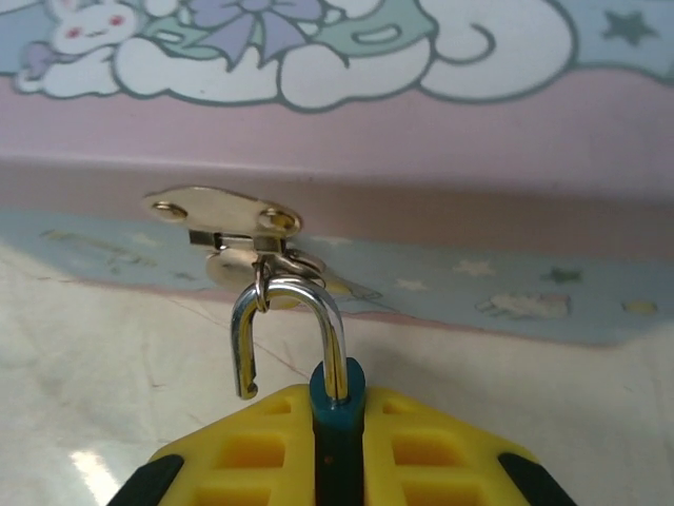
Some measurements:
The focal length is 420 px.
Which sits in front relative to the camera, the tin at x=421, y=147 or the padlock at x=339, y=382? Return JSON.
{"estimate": "tin"}
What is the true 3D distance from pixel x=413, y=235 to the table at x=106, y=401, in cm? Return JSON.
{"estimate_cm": 10.1}
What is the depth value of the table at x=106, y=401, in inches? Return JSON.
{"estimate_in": 4.5}
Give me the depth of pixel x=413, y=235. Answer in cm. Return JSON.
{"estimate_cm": 6.5}
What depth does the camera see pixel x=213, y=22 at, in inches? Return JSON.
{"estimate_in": 2.5}
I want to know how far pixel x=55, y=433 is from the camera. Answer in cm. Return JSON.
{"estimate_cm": 11.3}
